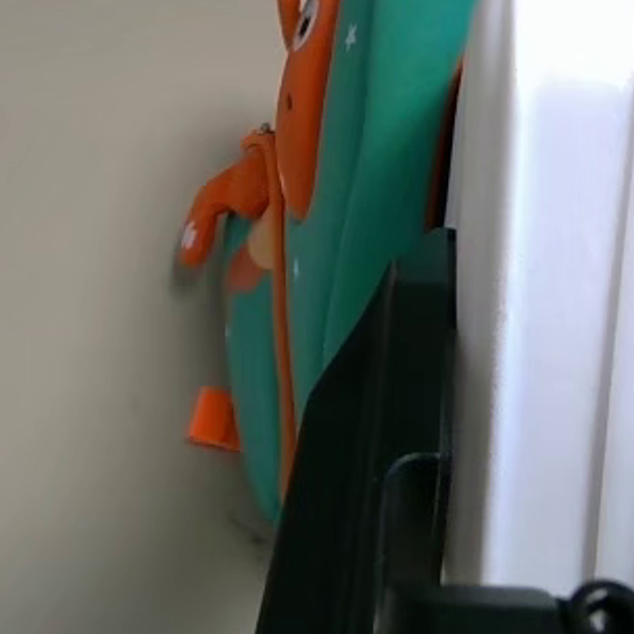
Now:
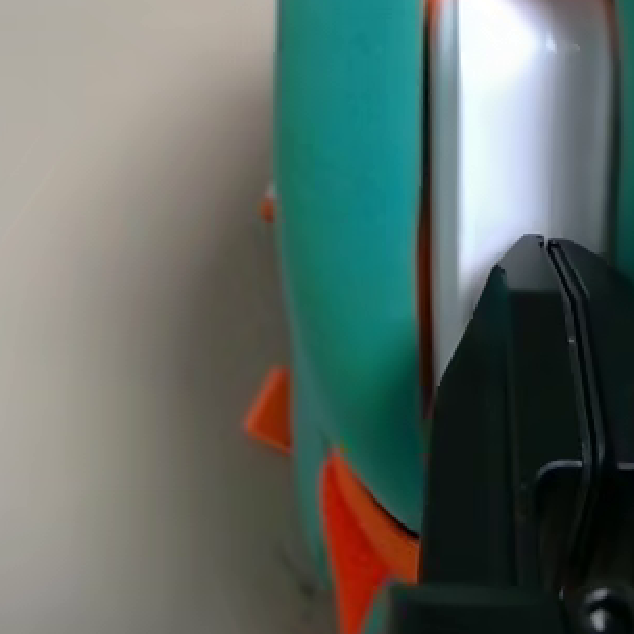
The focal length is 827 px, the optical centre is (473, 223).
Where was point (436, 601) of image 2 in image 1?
on the gripper
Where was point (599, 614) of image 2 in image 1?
on the gripper
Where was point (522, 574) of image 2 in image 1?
on the gripper
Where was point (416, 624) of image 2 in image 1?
on the gripper
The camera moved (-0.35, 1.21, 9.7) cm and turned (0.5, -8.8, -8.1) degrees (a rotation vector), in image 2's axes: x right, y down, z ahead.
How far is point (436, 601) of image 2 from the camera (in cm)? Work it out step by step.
Same point in image 1: it moves with the camera, so can't triangulate
Estimated depth: about 6.3 cm
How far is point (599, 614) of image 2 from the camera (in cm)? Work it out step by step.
Same point in image 1: it moves with the camera, so can't triangulate
Estimated depth: about 6.4 cm
